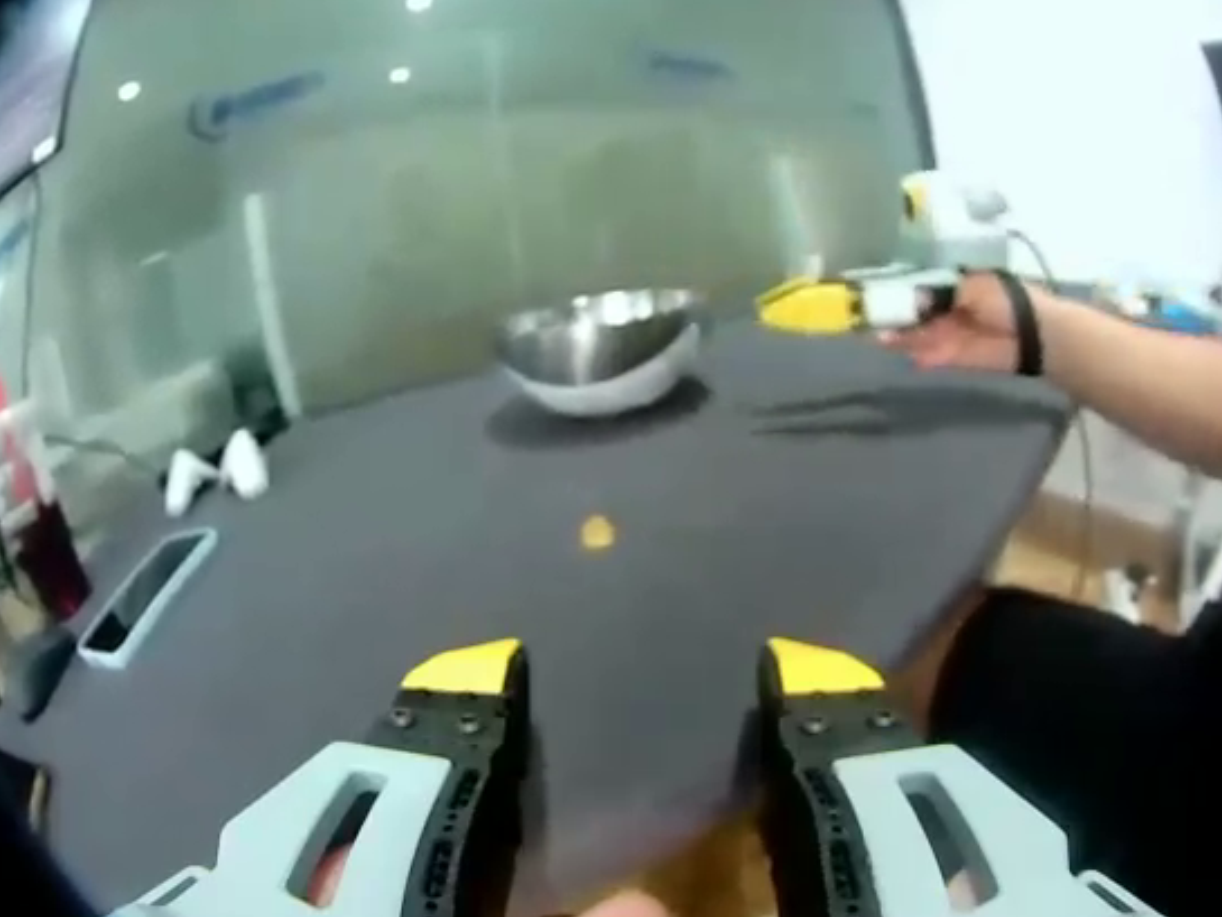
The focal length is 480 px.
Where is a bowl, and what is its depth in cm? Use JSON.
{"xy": [602, 355], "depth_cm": 33.0}
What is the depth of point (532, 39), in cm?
60.5
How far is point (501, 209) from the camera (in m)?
0.69
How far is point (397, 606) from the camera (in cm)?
19.3
